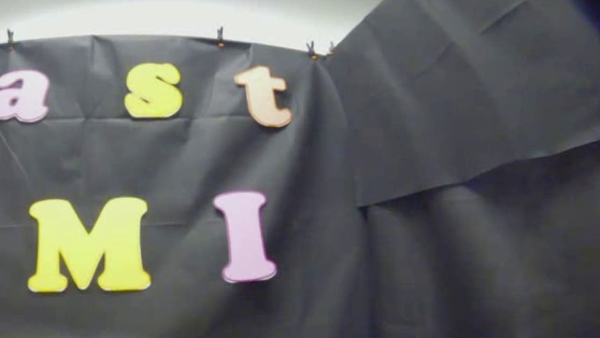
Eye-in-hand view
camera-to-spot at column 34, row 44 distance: 1.001 m
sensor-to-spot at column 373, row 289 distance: 1.078 m
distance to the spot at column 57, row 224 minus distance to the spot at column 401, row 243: -0.266 m
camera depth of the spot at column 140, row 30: 1.403 m
